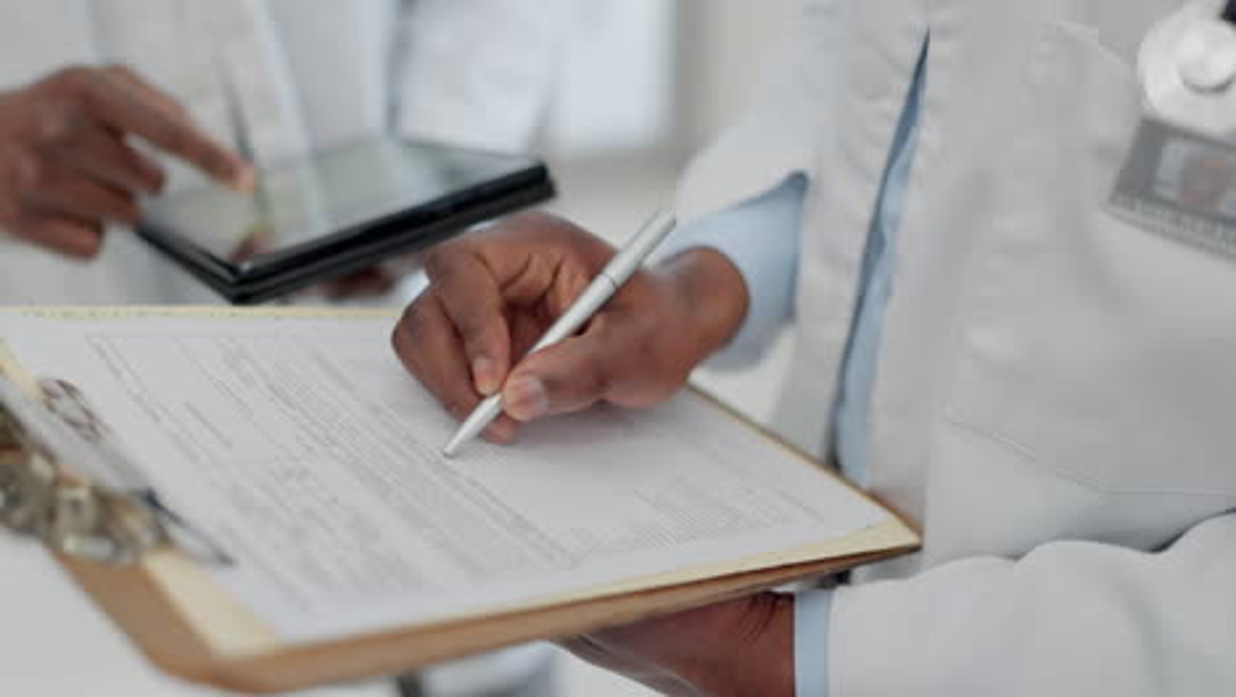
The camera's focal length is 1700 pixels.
Is the black tablet at (334, 212) located more distant from the camera compared to the white pen at (577, 315)?
A. Yes
B. No
Answer: A.
Is point (1, 122) located more distant from the camera compared to point (991, 165)?
A. Yes
B. No
Answer: A.
Is point (6, 165) located more distant from the camera compared to point (439, 579)?
A. No
B. Yes
Answer: B.
how far is the black tablet at (334, 212) from point (6, 165) in real life
A. 18.7 centimeters
B. 28.2 centimeters
C. 12.5 centimeters
D. 42.5 centimeters
Answer: A.
